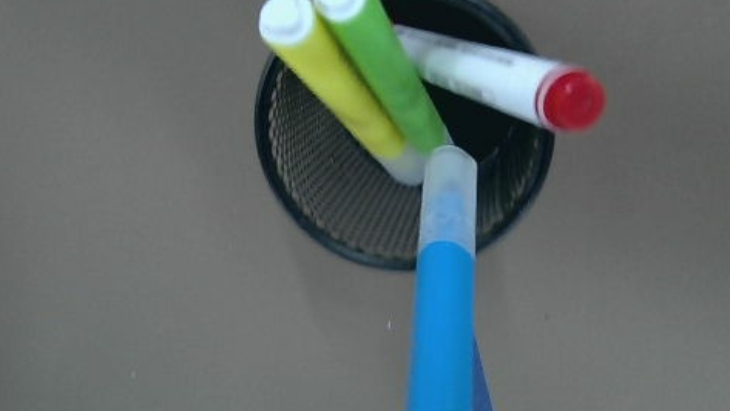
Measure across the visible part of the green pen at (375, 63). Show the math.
Actual size ~ 1.4 cm
Edge pixels: (359, 72), (402, 50)
Size in pixels = sqrt((402 - 359)**2 + (72 - 50)**2) = 48 px
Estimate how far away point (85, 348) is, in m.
0.380
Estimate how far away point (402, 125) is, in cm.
23.9
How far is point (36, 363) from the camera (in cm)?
39.0
